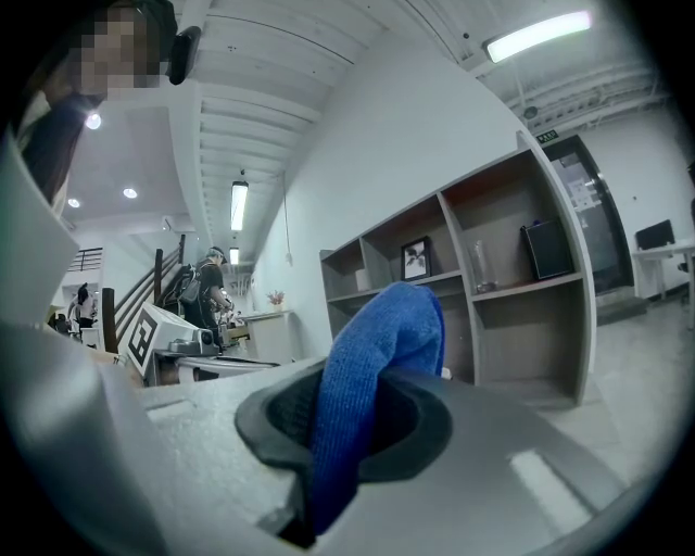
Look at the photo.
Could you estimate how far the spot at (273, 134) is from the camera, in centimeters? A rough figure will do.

138

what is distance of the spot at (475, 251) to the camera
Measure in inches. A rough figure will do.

15

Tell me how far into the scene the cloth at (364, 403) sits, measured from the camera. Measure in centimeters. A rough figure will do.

7

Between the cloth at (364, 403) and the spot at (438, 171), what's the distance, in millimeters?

695

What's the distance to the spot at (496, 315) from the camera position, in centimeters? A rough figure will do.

37

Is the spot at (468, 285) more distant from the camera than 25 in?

No

